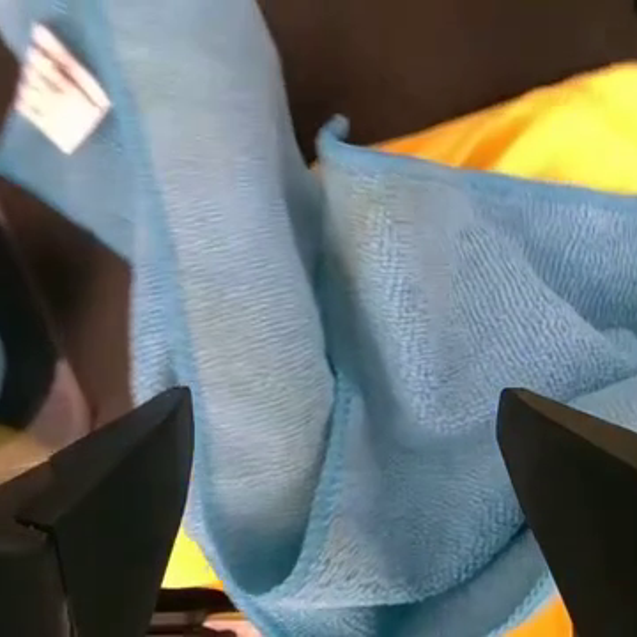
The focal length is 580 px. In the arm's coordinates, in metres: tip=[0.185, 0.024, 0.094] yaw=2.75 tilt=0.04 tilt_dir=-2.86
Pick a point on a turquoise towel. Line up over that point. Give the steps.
Turquoise towel: pixel (437, 319)
Spot straight below the gripper: (332, 347)
Offset right in the picture ~ 0.028 m
Offset up in the picture ~ 0.006 m
Picture right, in the arm's axes = (cos(yaw), sin(yaw)) = (cos(2.75), sin(2.75)) = (-0.924, 0.382)
Picture up, in the arm's axes = (-sin(yaw), cos(yaw)) = (-0.382, -0.924)
Move = offset right * picture right + offset up * picture up = 0.028 * (-0.924, 0.382) + 0.006 * (-0.382, -0.924) = (-0.028, 0.005) m
New position = tip + move = (0.185, 0.024) + (-0.028, 0.005) = (0.157, 0.029) m
Length of the move = sqrt((-0.028)**2 + 0.005**2) = 0.028 m
Lined up to begin with (within 0.02 m)? 0.028 >= 0.02, so no
